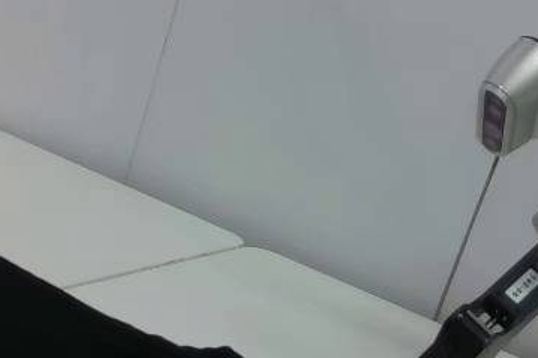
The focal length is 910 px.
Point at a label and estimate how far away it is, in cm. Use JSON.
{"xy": [520, 288], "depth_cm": 53.2}
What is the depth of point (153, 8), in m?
0.951
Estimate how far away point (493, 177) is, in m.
0.820
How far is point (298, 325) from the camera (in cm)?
71.0
